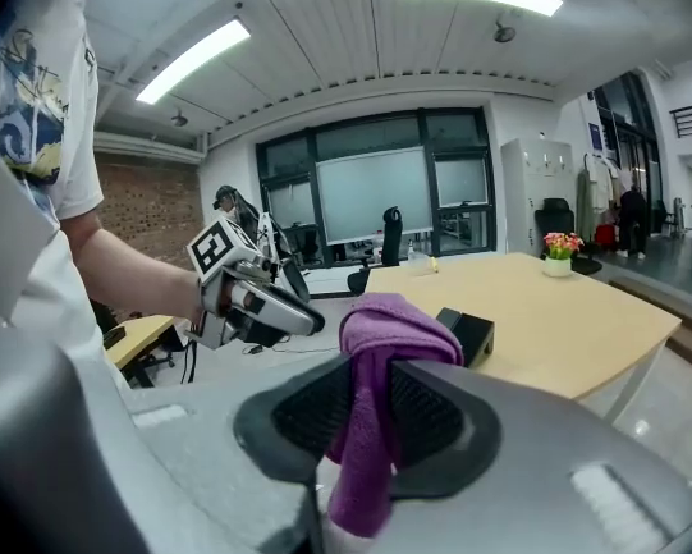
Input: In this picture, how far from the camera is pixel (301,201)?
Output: That's 2.68 m.
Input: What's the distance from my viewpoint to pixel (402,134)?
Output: Looks like 2.18 m.
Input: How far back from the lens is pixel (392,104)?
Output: The camera is 1.87 m from pixel (392,104).
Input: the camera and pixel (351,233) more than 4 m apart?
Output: No
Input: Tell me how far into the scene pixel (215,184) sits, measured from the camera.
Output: Looks like 2.56 m.
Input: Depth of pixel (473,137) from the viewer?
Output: Its depth is about 1.96 m.
